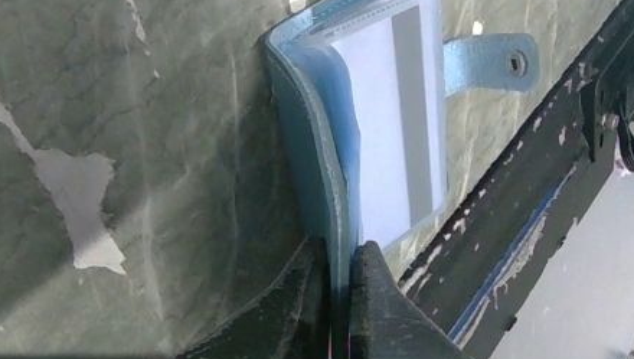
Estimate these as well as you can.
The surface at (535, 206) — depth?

Approximately 35.6 cm

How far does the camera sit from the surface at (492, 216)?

Approximately 31.9 cm

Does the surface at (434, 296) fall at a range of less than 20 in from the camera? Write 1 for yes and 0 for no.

1

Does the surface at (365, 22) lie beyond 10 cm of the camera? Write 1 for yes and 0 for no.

1

